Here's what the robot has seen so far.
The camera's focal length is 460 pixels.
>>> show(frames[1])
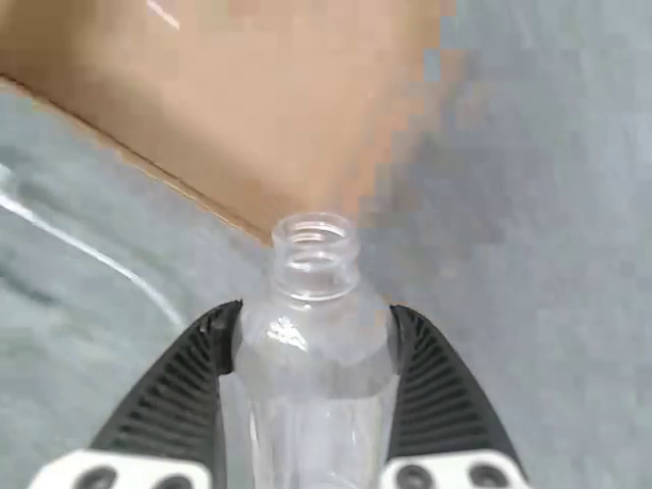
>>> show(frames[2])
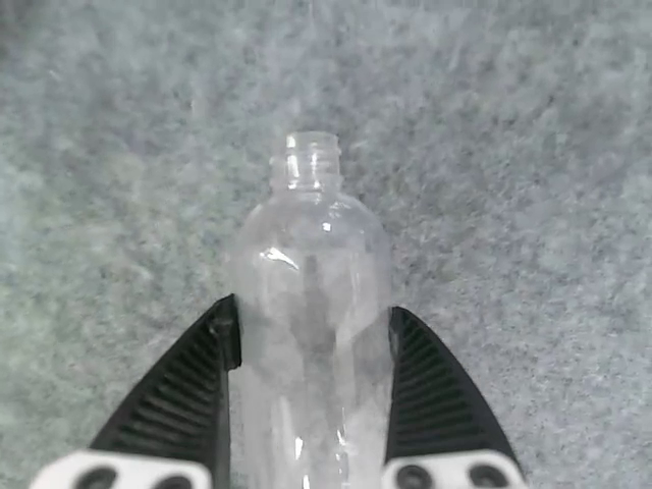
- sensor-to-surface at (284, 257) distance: 127 mm.
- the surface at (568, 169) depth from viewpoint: 141 mm.
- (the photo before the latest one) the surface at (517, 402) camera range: 275 mm.
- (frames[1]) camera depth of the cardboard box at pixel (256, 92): 242 mm.
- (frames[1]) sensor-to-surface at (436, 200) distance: 258 mm.
